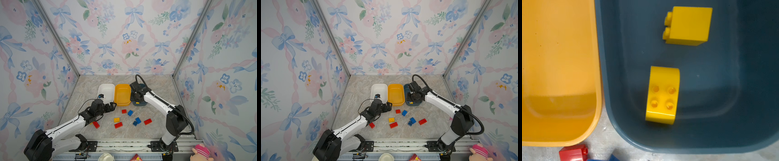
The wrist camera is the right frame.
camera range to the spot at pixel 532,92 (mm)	208
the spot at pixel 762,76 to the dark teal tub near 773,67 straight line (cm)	1.5
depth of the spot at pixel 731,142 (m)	0.160
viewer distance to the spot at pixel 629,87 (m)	0.209
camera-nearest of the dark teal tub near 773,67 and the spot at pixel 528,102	dark teal tub near 773,67
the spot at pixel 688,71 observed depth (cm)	21.4
